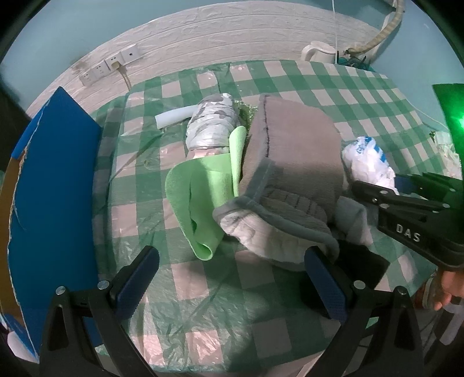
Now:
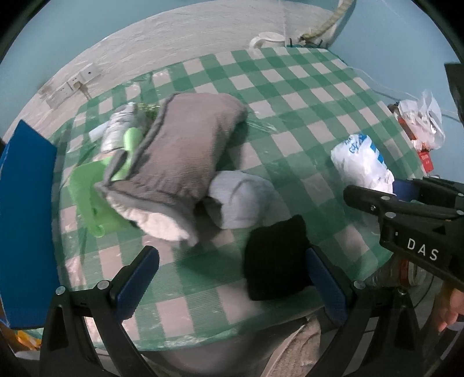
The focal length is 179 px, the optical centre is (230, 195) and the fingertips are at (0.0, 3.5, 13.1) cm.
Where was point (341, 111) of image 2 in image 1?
[403, 144]
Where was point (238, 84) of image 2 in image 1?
[320, 99]
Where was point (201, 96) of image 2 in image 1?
[295, 105]
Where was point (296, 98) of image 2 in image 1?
[369, 125]
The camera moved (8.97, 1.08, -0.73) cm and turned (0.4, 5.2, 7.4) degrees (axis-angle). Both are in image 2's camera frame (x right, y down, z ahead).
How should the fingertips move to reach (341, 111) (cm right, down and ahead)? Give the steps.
Match in image 1: (403, 144)
Lens distortion: too large to triangulate
Depth ≈ 22.3 cm
Right of the camera ≈ 18.0 cm
Down from the camera ≈ -13.5 cm
From the fingertips = (right, down, depth) − fingertips = (18.0, -13.5, 22.3) − (0.0, 3.5, 13.1) = (18.0, -17.0, 9.2) cm
Between the fingers? no
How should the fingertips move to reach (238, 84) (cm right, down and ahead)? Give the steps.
Match in image 1: (320, 99)
Lens distortion: too large to triangulate
Depth ≈ 24.6 cm
Right of the camera ≈ 1.3 cm
Down from the camera ≈ -17.7 cm
From the fingertips = (right, down, depth) − fingertips = (1.3, -17.7, 24.6) − (0.0, 3.5, 13.1) = (1.3, -21.2, 11.5) cm
Between the fingers? no
